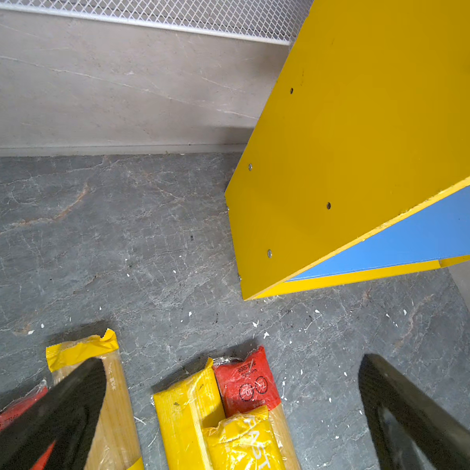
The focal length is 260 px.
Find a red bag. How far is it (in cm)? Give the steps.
Position in the image: (248, 389)
Edge pixels: (220, 392), (272, 375)
Size in the image = sqrt((272 - 220)**2 + (392 - 375)**2) = 55 px
True size ~ 8.0 cm
Distance = focal length * true size / size in the image = 260 * 8.0 / 55 = 37.8 cm
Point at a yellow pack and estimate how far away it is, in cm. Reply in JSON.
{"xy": [243, 447], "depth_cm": 33.0}
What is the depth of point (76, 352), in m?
0.336
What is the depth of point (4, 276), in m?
0.373
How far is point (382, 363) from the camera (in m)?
0.085
